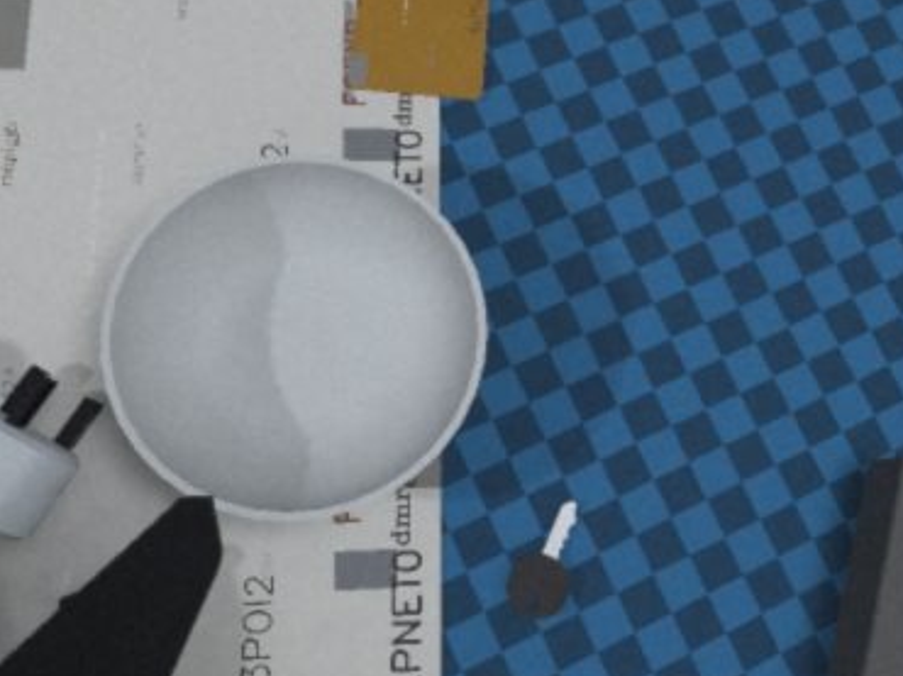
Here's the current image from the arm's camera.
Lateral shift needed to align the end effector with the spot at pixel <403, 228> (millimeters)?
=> Left: 80 mm.
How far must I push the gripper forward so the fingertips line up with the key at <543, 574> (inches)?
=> Roughly 7.5 in.
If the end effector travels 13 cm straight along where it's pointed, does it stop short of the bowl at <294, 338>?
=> Yep.
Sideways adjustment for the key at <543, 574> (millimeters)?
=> Left: 27 mm.
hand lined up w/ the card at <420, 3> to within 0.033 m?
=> Nope.
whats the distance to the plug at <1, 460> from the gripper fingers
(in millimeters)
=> Roughly 287 mm.
